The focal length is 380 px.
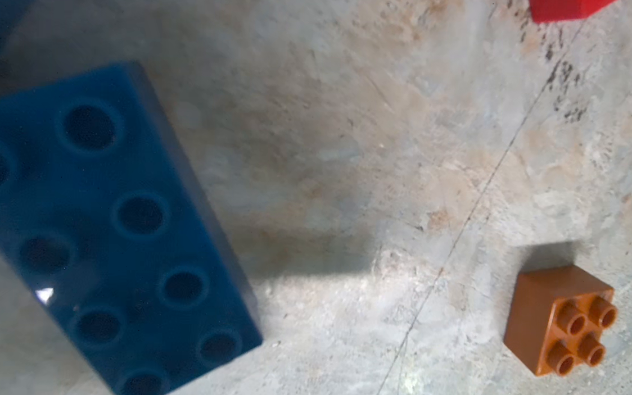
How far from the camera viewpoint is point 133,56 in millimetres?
90

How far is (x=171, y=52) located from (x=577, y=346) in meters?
0.16

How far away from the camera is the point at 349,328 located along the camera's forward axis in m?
0.12

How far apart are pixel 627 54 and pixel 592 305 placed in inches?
3.42

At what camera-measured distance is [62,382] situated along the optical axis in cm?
10.8

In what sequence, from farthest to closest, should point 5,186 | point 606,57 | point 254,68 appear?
point 606,57 > point 254,68 > point 5,186

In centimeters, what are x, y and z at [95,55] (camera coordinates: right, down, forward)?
(-4.4, -2.7, 8.9)

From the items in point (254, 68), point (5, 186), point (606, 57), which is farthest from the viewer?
point (606, 57)

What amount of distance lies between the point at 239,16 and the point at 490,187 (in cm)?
8.9

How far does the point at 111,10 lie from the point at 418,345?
125 millimetres

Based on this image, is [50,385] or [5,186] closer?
[5,186]

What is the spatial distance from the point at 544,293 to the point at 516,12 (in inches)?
3.54

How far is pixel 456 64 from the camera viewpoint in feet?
0.34

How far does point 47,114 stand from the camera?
0.07 m

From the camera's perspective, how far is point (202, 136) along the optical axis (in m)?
0.10

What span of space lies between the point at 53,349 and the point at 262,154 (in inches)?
2.61

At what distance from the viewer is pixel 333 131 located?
0.10 m

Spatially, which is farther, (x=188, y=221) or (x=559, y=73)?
(x=559, y=73)

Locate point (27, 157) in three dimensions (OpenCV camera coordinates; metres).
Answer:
(-0.047, -0.006, 0.074)

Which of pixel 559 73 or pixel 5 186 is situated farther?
pixel 559 73

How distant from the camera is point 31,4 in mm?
85

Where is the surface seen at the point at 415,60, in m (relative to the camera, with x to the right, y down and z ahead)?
(0.028, -0.036, 0.102)

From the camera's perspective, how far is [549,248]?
13.5 centimetres
